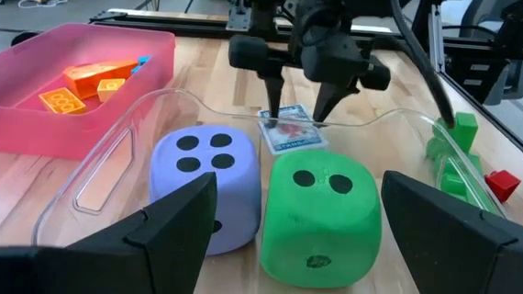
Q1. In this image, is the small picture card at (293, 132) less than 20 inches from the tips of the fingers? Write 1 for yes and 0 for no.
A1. 1

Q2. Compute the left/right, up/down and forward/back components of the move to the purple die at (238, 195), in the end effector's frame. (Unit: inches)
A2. Left by 1.5 inches, down by 2.5 inches, forward by 3.6 inches.

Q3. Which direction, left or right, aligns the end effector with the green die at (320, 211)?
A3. Right.

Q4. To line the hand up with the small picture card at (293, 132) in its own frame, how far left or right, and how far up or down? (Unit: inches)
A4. Right by 0.5 inches, down by 3.3 inches.

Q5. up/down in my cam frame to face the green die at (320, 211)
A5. Down.

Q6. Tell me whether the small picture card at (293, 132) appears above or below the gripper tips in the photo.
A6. Above.

